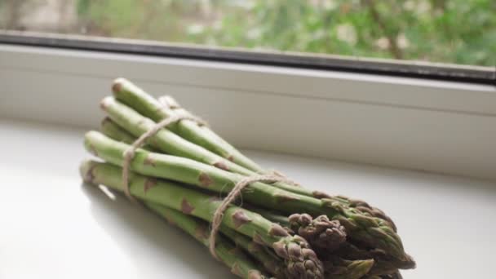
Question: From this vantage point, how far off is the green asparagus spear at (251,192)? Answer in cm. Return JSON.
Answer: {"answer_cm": 49.5}

